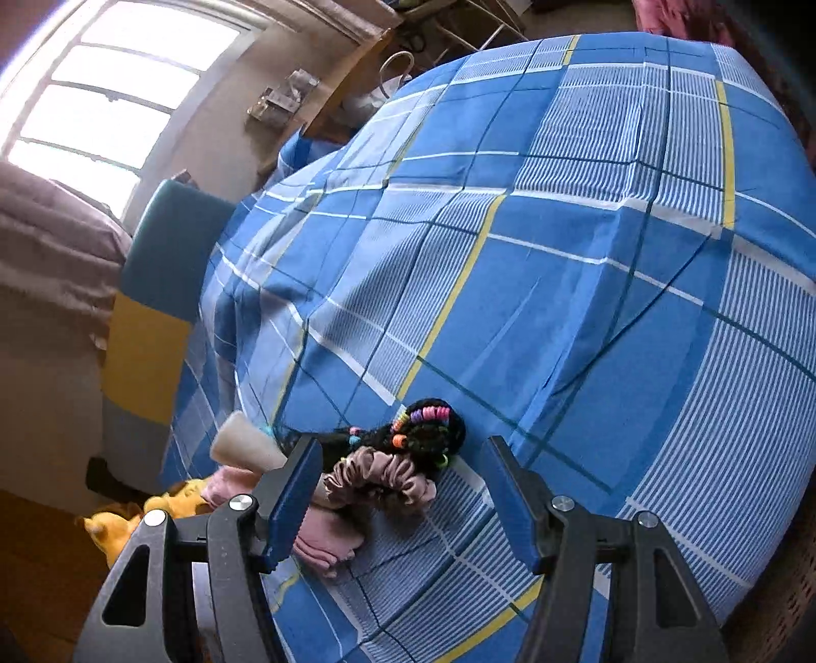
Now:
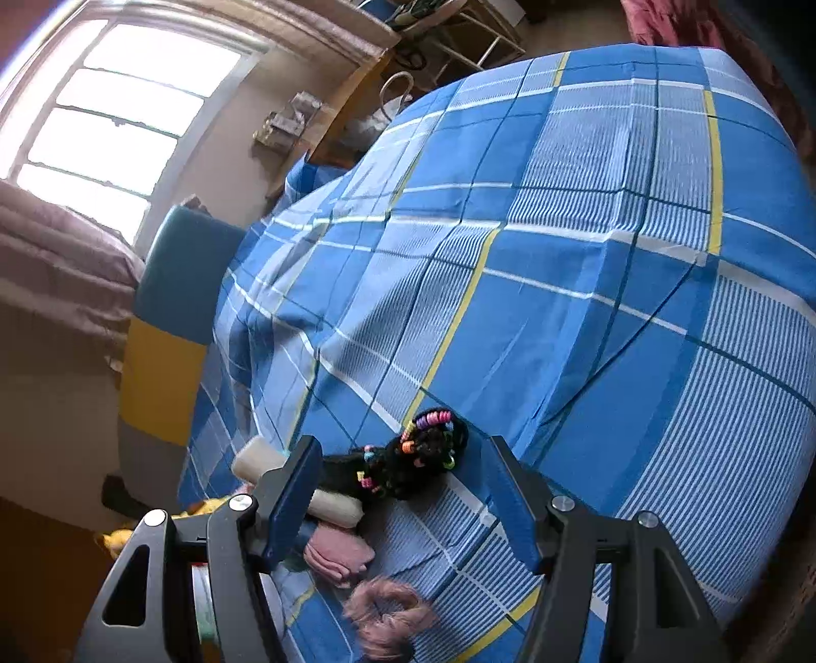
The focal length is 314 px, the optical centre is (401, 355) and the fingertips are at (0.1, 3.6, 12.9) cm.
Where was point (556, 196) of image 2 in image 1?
[565, 165]
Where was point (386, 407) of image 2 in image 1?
[379, 378]
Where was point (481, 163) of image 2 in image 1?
[487, 133]
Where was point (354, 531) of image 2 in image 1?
[341, 513]
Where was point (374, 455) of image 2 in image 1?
[360, 440]
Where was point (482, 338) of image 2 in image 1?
[487, 302]
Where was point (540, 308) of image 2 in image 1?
[550, 272]
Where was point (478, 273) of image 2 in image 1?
[482, 238]
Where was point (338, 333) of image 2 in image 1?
[329, 302]
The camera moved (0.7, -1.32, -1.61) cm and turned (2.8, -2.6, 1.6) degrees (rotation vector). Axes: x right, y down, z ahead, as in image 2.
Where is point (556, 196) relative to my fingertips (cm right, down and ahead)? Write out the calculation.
In image 1: (565, 165)
Lens distortion: too large to triangulate
Depth ≈ 17.7 cm
Right of the camera ≈ 10.7 cm
Down from the camera ≈ -11.0 cm
Offset = (right, down, depth) - fingertips = (10.7, -11.0, 17.7) - (0.1, 3.6, 12.9) = (10.6, -14.6, 4.8) cm
Would the fingertips close on that exact spot? no
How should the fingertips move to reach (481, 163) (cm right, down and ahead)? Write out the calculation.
In image 1: (487, 133)
Lens distortion: too large to triangulate
Depth ≈ 23.9 cm
Right of the camera ≈ 7.3 cm
Down from the camera ≈ -17.4 cm
Offset = (right, down, depth) - fingertips = (7.3, -17.4, 23.9) - (0.1, 3.6, 12.9) = (7.2, -21.0, 11.0) cm
Would the fingertips close on that exact spot? no
